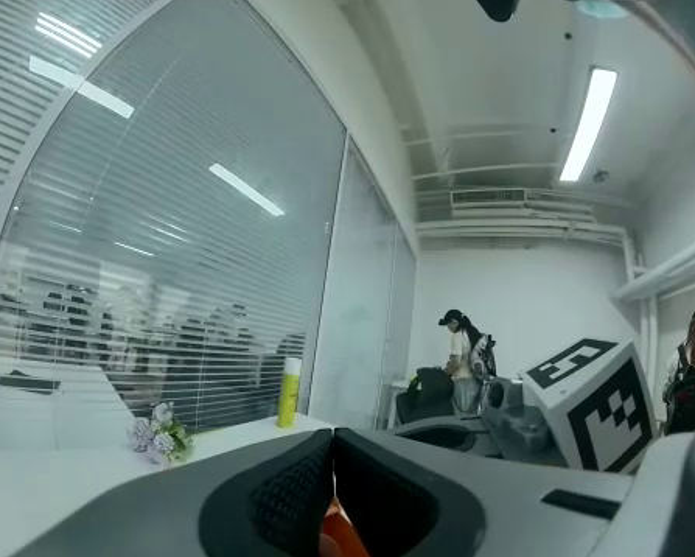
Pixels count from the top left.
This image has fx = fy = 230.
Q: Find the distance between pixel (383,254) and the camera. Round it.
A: Somewhere near 1.9 meters.
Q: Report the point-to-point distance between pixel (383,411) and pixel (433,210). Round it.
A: Looks like 2.7 meters.
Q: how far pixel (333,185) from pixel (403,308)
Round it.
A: Just about 1.7 meters.
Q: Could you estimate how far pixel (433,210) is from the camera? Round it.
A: I'd say 3.2 meters.
